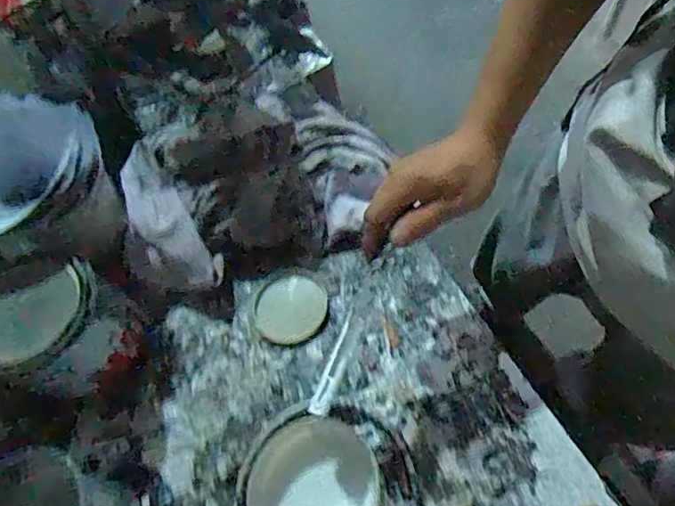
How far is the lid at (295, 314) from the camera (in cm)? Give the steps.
Endpoints: (252, 310), (329, 310)
Real size ≈ 8.5 cm
Size in the image = 329 − 252 = 77 px
Focal length ≈ 520 px
Depth = focal length × real size ÷ size in the image = 520 × 8.5 ÷ 77 = 57.4 cm
